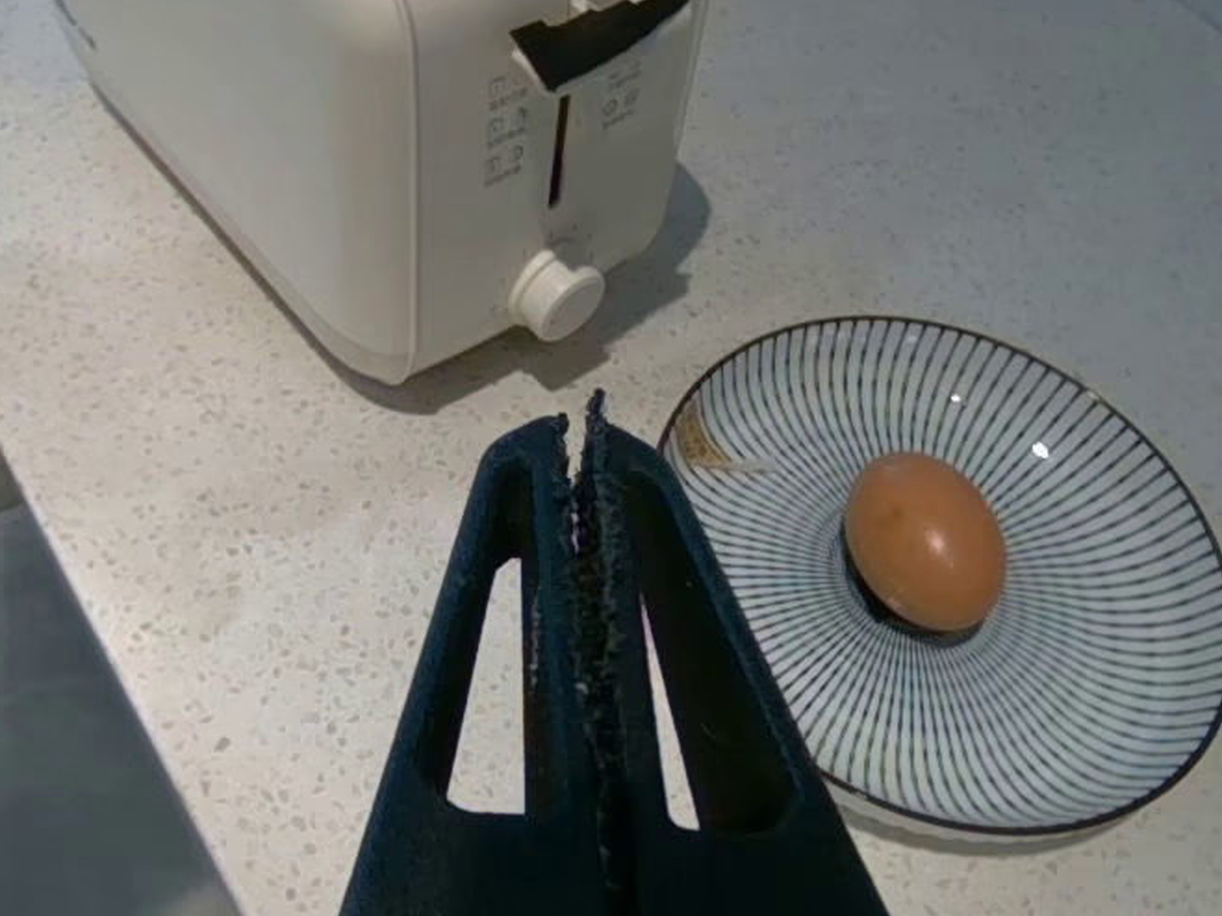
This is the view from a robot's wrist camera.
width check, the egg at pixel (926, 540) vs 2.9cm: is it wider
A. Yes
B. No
A. Yes
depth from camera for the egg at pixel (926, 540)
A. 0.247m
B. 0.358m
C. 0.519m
B. 0.358m
